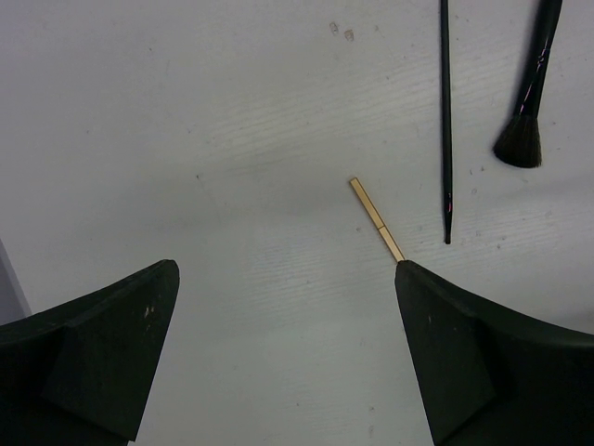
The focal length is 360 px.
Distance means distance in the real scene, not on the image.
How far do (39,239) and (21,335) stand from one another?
0.270 meters

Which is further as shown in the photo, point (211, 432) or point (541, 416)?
point (211, 432)

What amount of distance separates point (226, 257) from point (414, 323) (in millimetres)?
182

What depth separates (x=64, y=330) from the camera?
7.9 centimetres

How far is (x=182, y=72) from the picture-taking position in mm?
252

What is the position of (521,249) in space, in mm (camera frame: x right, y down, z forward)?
(159, 16, 258)

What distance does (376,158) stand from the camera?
0.831 feet

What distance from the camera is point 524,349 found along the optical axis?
0.065 metres

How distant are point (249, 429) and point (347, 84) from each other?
0.958 feet

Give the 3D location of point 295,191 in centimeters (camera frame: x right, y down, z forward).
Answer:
(-0.3, -2.6, 26.4)

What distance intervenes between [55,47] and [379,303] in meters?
0.301

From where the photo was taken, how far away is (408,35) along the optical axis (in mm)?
234

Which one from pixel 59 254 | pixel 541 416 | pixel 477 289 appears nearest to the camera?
pixel 541 416

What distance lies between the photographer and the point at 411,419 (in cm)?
29.7

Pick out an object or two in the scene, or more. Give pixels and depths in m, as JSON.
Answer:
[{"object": "bushy brush", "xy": [529, 93], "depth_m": 0.229}, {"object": "stick", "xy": [376, 218], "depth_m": 0.261}, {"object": "thin black brush", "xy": [445, 121], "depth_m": 0.242}]

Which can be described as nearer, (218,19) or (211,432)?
(218,19)

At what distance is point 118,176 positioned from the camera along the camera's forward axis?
0.897 feet

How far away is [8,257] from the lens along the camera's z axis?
299 millimetres
